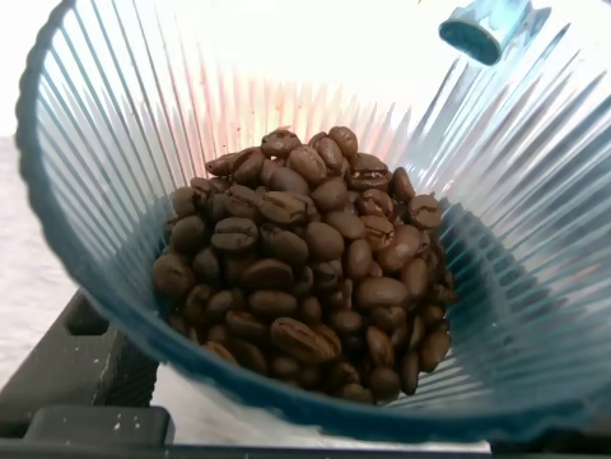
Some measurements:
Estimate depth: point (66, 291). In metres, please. 0.293 metres
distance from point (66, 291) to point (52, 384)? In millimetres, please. 265 millimetres
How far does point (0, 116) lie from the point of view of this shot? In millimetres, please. 349 millimetres
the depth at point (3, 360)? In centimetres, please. 26.3 centimetres
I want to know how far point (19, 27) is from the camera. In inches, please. 11.5 inches
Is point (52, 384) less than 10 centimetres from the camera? Yep
